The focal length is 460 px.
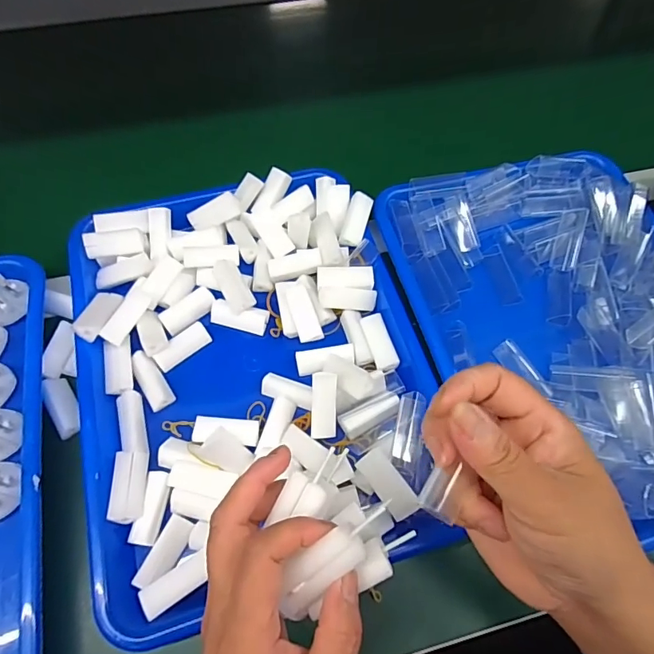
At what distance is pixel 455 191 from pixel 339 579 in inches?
13.36

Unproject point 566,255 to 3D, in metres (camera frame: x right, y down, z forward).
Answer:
(0.215, -0.064, 0.414)

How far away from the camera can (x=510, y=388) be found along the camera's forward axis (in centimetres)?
22.0

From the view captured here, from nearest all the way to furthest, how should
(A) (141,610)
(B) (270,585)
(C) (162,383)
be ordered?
1. (B) (270,585)
2. (A) (141,610)
3. (C) (162,383)

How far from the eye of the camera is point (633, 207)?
0.404 m

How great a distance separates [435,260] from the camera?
0.408 m

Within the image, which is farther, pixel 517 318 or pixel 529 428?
pixel 517 318

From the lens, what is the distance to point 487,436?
0.196 m

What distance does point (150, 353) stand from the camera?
35.0 cm

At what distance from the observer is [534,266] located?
0.412 metres

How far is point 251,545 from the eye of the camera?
202mm

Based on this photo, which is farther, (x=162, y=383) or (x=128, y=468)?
(x=162, y=383)

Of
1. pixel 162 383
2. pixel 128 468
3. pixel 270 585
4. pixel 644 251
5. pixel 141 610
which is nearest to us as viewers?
pixel 270 585

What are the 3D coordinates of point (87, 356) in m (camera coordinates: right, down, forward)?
(-0.178, 0.022, 0.343)

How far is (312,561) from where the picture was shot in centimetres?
21.0

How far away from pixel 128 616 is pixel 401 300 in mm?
281

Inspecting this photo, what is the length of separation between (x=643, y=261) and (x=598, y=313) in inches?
2.40

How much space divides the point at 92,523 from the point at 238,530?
0.430 feet

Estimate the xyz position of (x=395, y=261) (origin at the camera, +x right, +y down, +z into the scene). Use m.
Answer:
(0.059, -0.056, 0.391)

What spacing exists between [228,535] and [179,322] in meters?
0.204

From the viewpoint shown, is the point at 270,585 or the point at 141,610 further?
the point at 141,610

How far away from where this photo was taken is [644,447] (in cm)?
31.8

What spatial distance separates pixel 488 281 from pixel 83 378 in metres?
0.335
